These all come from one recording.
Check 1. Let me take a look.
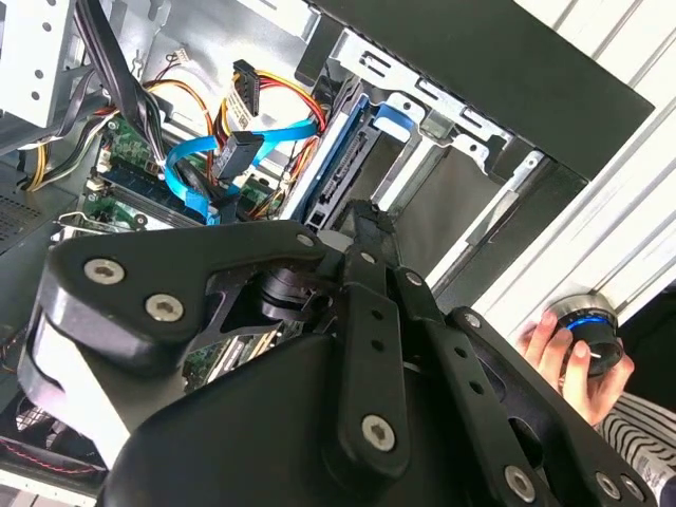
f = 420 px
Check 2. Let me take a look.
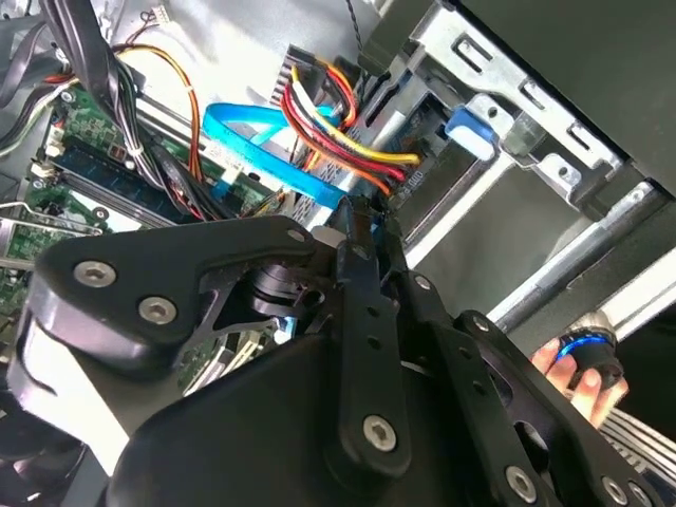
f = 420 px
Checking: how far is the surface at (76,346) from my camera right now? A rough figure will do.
7 cm, roughly.
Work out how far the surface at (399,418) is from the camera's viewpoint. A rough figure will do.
It's 7 cm away.
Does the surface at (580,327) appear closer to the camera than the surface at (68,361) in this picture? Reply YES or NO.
NO
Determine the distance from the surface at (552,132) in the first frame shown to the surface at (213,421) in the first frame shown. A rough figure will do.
My estimate is 17 cm.
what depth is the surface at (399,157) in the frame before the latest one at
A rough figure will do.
Estimated at 20 cm.
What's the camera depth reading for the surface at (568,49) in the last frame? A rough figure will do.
About 11 cm from the camera.
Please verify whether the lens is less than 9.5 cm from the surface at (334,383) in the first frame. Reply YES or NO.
YES
